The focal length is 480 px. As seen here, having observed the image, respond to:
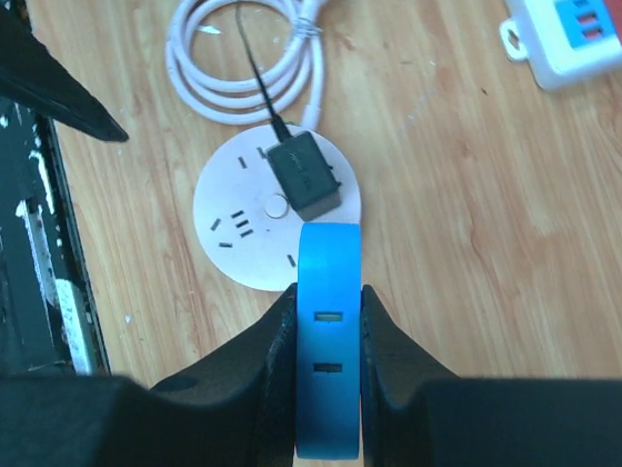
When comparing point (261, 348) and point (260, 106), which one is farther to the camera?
point (260, 106)

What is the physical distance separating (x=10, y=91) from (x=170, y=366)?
21.2cm

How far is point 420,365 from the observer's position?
8.4 cm

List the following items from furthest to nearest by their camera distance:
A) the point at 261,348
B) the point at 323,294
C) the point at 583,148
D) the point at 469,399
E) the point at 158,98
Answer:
the point at 158,98 > the point at 583,148 > the point at 323,294 > the point at 261,348 > the point at 469,399

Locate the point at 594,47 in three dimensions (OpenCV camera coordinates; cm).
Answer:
(17.2, -11.3, 27.3)

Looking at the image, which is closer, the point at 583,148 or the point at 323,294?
the point at 323,294

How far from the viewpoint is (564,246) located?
29.5 centimetres

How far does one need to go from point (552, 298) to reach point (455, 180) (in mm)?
98

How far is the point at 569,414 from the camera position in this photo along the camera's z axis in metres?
0.031

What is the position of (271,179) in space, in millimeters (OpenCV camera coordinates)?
(-23, -32, 288)

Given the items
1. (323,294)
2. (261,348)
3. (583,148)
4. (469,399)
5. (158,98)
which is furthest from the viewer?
(158,98)

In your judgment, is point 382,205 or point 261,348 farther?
point 382,205

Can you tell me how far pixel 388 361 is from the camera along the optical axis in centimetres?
8.5

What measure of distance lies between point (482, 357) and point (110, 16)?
0.340 metres

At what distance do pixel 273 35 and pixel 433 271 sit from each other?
0.192 m

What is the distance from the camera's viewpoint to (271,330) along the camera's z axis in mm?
104

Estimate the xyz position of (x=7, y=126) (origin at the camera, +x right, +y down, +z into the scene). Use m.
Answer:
(-0.206, -0.073, 0.342)

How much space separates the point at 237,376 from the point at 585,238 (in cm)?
28.6

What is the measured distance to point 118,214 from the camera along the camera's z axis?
12.90 inches

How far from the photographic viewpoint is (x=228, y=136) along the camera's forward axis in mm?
325

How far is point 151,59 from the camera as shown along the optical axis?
1.099ft

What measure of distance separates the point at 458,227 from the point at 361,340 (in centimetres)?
21.3

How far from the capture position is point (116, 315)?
1.056 ft
